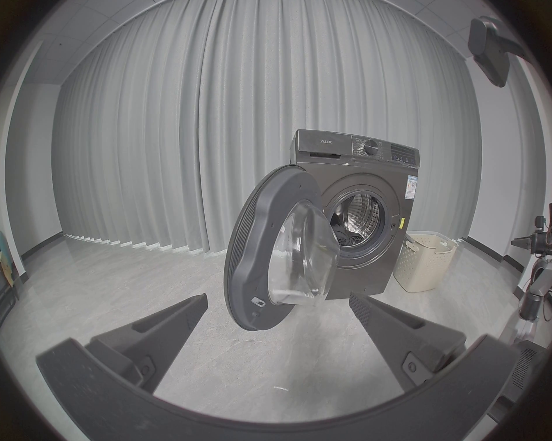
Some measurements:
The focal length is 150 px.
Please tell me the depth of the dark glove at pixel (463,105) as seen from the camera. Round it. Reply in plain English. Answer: I can't find the dark glove in this picture.
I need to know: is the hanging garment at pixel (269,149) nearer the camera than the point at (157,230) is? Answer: No hanging garment in view, so I can't say.
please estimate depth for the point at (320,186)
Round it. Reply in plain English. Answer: That's 57 cm.
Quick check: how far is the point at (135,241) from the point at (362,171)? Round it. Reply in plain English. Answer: I get 202 cm.
